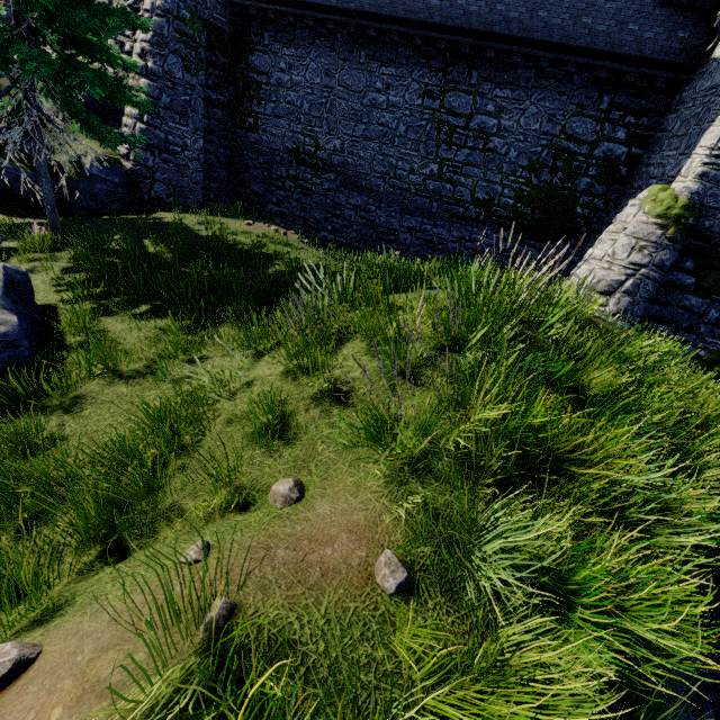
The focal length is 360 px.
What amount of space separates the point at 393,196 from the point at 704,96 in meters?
11.1

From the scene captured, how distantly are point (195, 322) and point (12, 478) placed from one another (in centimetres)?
416

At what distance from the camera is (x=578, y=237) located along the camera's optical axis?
1540 centimetres

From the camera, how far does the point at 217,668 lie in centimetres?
207

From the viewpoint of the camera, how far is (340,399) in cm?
438

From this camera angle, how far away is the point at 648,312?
11.9m

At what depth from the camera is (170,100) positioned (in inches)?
591

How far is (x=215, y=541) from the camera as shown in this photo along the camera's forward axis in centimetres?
314

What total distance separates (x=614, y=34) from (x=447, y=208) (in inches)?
301

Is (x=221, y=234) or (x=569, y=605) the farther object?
(x=221, y=234)

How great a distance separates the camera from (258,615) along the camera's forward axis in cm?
234

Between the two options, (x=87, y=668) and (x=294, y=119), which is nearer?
(x=87, y=668)

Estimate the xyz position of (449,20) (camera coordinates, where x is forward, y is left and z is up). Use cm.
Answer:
(1380, -343, 1301)

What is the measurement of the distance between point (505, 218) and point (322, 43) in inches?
448

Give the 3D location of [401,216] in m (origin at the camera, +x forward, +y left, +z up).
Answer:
(17.34, -1.98, 6.91)

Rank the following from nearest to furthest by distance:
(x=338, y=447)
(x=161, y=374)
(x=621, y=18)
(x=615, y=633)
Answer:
(x=615, y=633) → (x=338, y=447) → (x=161, y=374) → (x=621, y=18)

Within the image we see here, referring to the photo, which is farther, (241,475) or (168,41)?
(168,41)

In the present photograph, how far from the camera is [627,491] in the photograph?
12.0 feet

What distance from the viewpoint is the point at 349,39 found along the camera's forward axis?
1558cm

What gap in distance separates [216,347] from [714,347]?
1515cm

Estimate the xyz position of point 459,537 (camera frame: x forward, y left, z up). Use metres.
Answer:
(3.17, -0.88, -1.56)

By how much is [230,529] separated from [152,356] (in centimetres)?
479

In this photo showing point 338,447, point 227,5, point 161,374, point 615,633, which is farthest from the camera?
point 227,5
